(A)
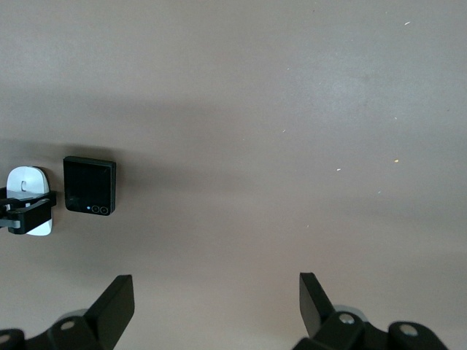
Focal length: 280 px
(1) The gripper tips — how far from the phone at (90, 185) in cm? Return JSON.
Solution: {"estimate_cm": 32.4}
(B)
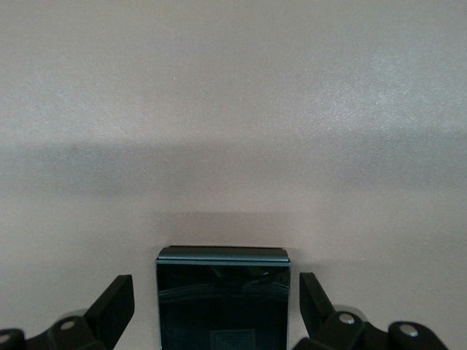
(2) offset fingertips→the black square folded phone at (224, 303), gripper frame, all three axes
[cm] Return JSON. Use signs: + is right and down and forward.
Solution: {"right_cm": 0.5, "down_cm": 0.6, "forward_cm": -1.6}
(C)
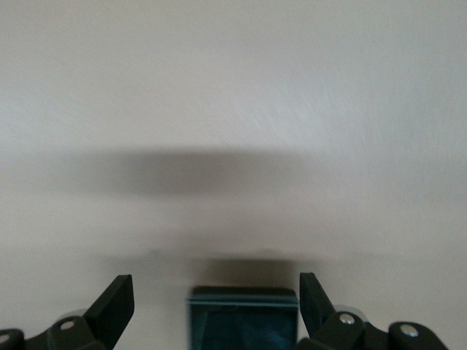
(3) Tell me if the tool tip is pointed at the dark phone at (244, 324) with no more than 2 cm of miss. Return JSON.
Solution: {"estimate": false}
